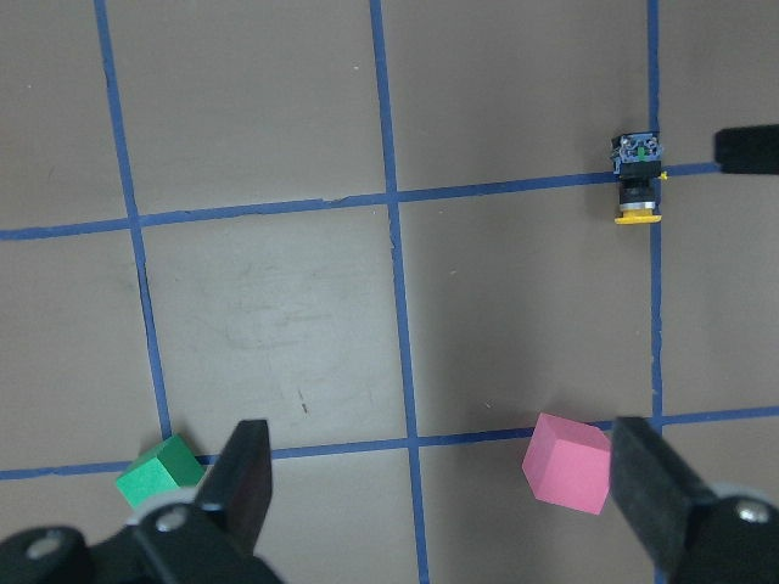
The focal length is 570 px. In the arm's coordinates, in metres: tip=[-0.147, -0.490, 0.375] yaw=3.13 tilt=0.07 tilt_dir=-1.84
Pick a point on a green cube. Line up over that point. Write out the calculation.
Green cube: pixel (168, 467)
Spot straight below the gripper: (414, 274)
Gap right in the image ≈ -0.227 m
Gap up in the image ≈ -0.169 m
Image right, in the arm's axes = (cos(yaw), sin(yaw)) = (cos(3.13), sin(3.13)) = (-1.000, 0.012)
Image up, in the arm's axes = (-sin(yaw), cos(yaw)) = (-0.012, -1.000)
Move = gap right × image right + gap up × image up = -0.227 × (-1.000, 0.012) + (-0.169) × (-0.012, -1.000) = (0.229, 0.166) m
New position = tip + move = (-0.147, -0.490) + (0.229, 0.166) = (0.082, -0.324) m
Length of the move = √(0.229² + 0.166²) = 0.283 m
Lined up before the move (within 0.02 m)? 0.283 ≥ 0.02, so no
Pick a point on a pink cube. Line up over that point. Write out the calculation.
Pink cube: pixel (569, 453)
Spot straight below the gripper: (414, 274)
Gap right in the image ≈ 0.130 m
Gap up in the image ≈ -0.151 m
Image right, in the arm's axes = (cos(yaw), sin(yaw)) = (cos(3.13), sin(3.13)) = (-1.000, 0.012)
Image up, in the arm's axes = (-sin(yaw), cos(yaw)) = (-0.012, -1.000)
Move = gap right × image right + gap up × image up = 0.130 × (-1.000, 0.012) + (-0.151) × (-0.012, -1.000) = (-0.128, 0.153) m
New position = tip + move = (-0.147, -0.490) + (-0.128, 0.153) = (-0.275, -0.337) m
Length of the move = √((-0.128)² + 0.153²) = 0.199 m
Lined up before the move (within 0.02 m)? 0.199 ≥ 0.02, so no
